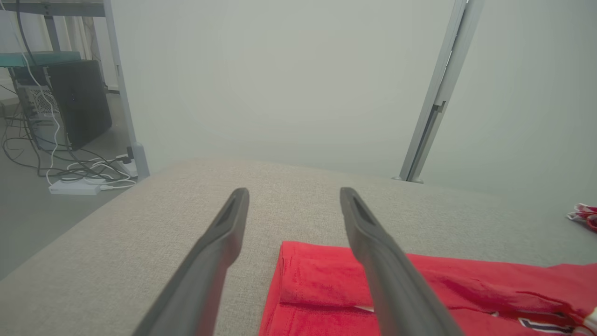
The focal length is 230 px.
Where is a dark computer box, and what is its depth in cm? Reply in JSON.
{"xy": [75, 96], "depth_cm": 118.9}
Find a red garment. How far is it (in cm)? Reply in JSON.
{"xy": [506, 299], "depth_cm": 19.1}
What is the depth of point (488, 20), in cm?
56.0
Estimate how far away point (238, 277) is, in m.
0.22
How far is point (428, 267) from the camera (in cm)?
23.5
